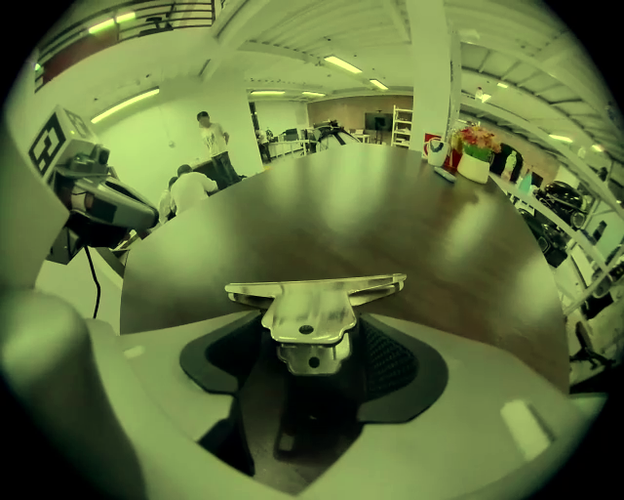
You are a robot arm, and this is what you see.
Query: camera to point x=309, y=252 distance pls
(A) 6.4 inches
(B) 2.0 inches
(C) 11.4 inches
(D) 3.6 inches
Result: A
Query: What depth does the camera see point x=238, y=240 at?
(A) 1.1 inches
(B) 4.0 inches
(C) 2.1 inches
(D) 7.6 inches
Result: D
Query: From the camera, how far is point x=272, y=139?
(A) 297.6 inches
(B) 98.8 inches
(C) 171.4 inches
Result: C
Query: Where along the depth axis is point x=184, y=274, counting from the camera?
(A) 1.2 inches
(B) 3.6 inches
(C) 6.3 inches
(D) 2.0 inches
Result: C
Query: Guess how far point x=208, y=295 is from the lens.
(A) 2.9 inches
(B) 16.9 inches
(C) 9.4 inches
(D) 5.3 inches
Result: D
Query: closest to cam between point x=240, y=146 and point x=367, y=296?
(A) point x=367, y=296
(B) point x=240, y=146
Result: A
